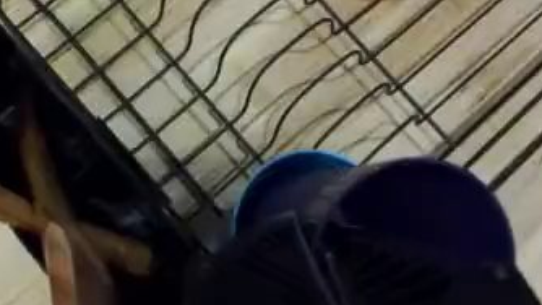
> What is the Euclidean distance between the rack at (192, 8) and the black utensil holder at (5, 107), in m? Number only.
0.158
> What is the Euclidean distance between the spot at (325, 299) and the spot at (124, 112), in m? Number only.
0.263
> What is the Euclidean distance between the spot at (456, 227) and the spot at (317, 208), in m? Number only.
0.056
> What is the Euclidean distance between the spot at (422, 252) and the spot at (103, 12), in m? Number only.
0.289
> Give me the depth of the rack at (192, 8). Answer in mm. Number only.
411
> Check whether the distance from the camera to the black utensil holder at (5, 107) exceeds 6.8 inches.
yes
